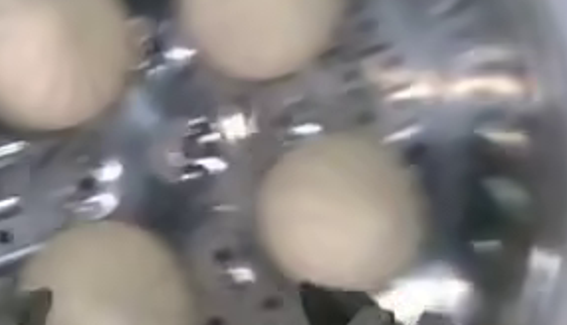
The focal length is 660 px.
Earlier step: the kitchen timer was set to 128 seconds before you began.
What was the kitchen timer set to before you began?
It was set to 128 seconds.
Judging from the image, how far is the surface at (56, 157) from the steamer at pixel (197, 139) (inches)? Just the number.
2.6
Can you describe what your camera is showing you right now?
I see four pale, round, bun-like items spread out on a shiny metal surface with small holes, like a steamer tray. Three of them are cut off by the edges of the view, and the picture is rather blurry. Dark tips that look like parts of my gripper show along the bottom edge.
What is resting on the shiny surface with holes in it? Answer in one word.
Buns
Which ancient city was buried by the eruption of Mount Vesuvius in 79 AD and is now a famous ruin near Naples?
Pompeii was buried by the eruption of Mount Vesuvius in 79 AD.
camera to the steamer at pixel (197, 139) distance pls
Report lengths in inches. Just the number.
12.2
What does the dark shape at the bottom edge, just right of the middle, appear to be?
Part of my gripper
How far back from the lens is the surface at (290, 226) (inches)? Just the number.
11.2
